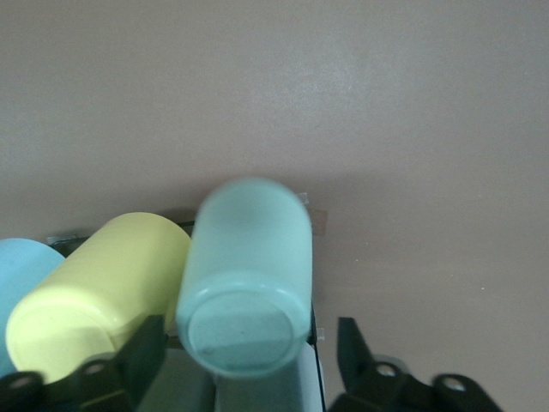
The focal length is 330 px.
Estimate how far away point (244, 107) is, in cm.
27.6
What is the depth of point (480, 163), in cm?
28.2
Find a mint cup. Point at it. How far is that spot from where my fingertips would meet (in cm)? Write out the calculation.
Where the fingertips would meet: at (254, 328), depth ≈ 16.4 cm
Mint cup: at (248, 275), depth ≈ 13.5 cm
Ahead = object depth - fingertip depth = 13.5 - 16.4 = -2.9 cm
Right of the fingertips ≈ -0.1 cm
Down from the fingertips ≈ -3.2 cm
Total distance = √(ahead² + right² + down²) = √((-2.9)² + (-0.1)² + (-3.2)²) = 4.3 cm
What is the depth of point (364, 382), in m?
0.10
